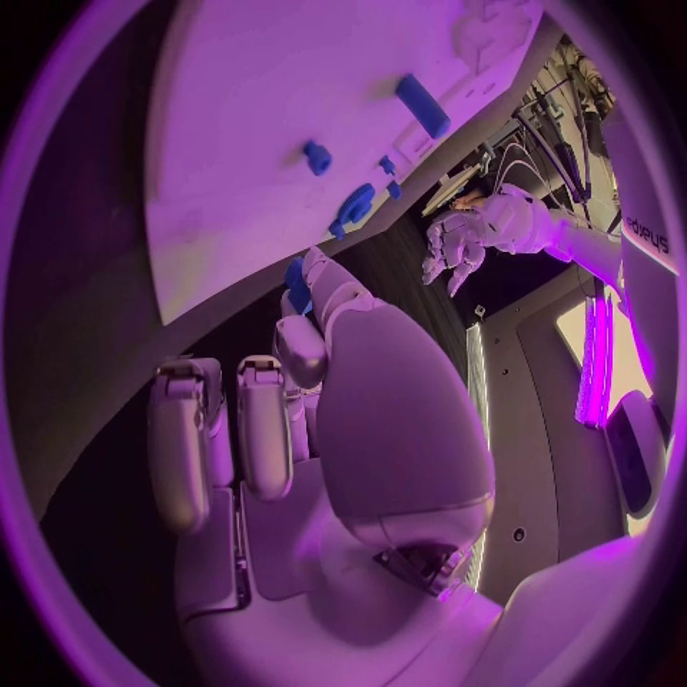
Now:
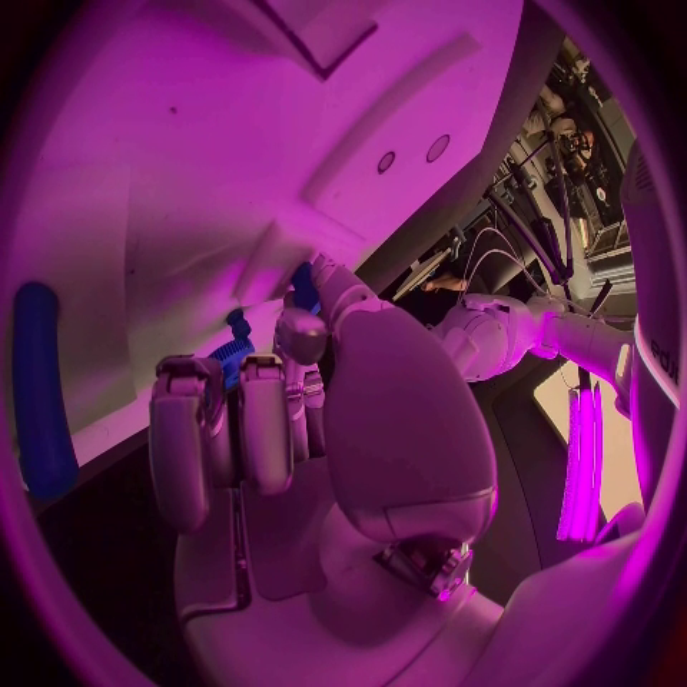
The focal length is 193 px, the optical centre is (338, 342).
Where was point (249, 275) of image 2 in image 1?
[403, 136]
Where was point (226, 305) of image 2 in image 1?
[383, 152]
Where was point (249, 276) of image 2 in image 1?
[403, 137]
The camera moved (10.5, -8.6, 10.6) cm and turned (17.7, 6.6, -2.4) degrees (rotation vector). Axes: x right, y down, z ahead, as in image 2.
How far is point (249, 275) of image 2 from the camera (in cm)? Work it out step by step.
Same point in image 1: (403, 136)
Lens distortion: too large to triangulate
Estimated depth ≈ 10.1 cm
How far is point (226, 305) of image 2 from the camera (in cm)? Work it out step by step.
Same point in image 1: (383, 152)
Lens distortion: too large to triangulate
Estimated depth ≈ 11.2 cm
